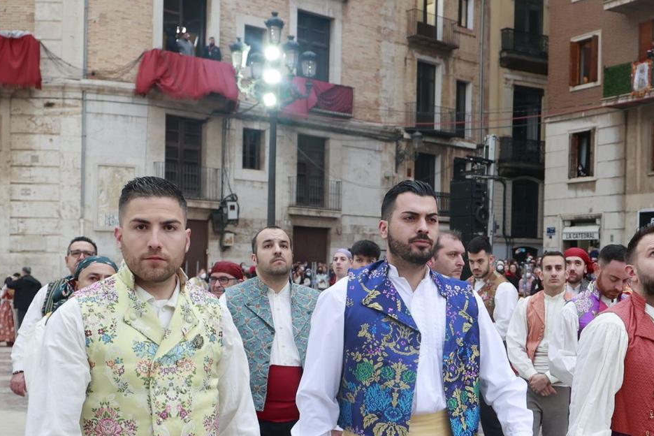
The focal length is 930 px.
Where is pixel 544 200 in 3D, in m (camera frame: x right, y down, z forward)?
(7.85, -0.64, 33.06)

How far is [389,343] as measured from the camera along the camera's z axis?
133 inches

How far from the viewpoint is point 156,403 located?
2.82 m

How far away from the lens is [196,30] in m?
28.7

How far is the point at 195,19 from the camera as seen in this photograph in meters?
28.8

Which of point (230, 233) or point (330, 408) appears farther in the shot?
point (230, 233)

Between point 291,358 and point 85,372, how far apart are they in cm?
216

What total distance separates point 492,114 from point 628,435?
34.5 m

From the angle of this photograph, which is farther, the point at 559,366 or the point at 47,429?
the point at 559,366

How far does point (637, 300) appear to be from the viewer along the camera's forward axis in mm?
3741

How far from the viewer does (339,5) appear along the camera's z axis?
104 feet

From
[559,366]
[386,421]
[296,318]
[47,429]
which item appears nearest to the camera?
[47,429]

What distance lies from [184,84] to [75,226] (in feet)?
16.4

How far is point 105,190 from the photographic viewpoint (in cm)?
2622

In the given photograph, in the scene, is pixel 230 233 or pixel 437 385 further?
pixel 230 233

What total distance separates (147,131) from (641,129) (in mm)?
14447

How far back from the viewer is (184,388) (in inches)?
113

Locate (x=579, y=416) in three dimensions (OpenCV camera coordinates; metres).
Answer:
(0.99, 0.78, 3.53)

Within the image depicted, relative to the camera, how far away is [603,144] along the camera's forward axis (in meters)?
28.7

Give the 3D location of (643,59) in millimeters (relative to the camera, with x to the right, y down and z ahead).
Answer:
(9454, -4741, 27559)

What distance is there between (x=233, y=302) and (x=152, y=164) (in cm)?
2281

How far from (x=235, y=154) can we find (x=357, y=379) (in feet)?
85.4

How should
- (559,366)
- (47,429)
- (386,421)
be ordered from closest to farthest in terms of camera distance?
(47,429) → (386,421) → (559,366)
